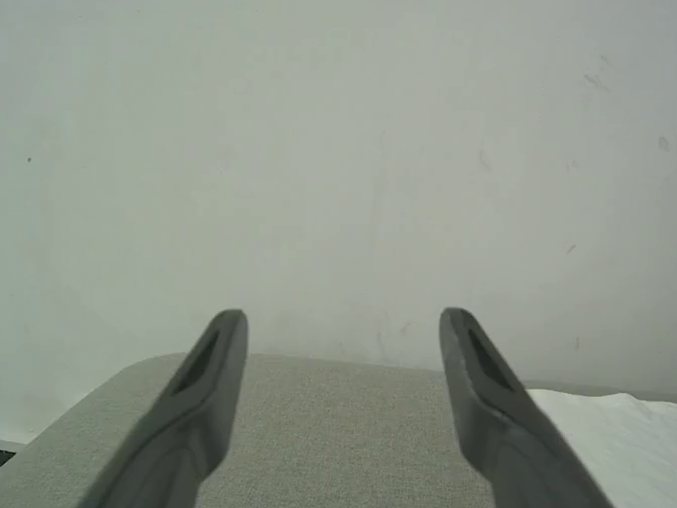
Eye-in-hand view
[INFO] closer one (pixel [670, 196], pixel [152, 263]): pixel [670, 196]
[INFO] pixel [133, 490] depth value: 65 millimeters
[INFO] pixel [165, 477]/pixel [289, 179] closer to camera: pixel [165, 477]
